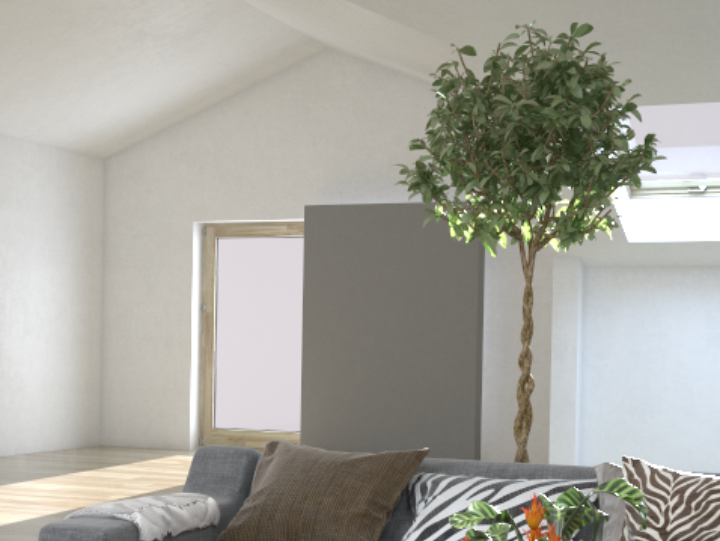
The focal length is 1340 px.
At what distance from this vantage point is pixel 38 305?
12.0 metres

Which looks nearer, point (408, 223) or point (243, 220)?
point (408, 223)

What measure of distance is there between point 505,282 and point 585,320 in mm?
1260

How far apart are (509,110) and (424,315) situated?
7.53 metres

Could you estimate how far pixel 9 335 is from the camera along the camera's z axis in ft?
38.0

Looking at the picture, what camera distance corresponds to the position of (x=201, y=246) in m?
12.8

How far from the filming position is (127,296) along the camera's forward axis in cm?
1286

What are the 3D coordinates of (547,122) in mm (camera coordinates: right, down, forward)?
(539, -421, 3895)

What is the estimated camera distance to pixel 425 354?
11.4 meters

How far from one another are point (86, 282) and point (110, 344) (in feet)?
2.15

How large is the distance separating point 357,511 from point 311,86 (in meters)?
8.93

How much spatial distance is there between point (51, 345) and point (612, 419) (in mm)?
5152

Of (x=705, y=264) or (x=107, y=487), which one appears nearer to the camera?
(x=107, y=487)

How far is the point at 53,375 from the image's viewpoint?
12.2 m

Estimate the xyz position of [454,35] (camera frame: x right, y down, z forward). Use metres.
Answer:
(0.54, -1.34, 7.79)

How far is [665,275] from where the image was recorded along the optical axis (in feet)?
33.2

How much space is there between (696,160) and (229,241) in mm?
4896

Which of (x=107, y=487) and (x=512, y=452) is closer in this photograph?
(x=107, y=487)

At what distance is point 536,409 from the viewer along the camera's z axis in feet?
37.1

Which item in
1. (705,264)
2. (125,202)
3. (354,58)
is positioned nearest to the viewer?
(705,264)

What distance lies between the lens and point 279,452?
12.9 feet

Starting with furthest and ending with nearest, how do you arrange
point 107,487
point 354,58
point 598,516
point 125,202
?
point 125,202
point 354,58
point 107,487
point 598,516

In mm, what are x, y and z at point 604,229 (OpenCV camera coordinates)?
(752, -122, 4137)
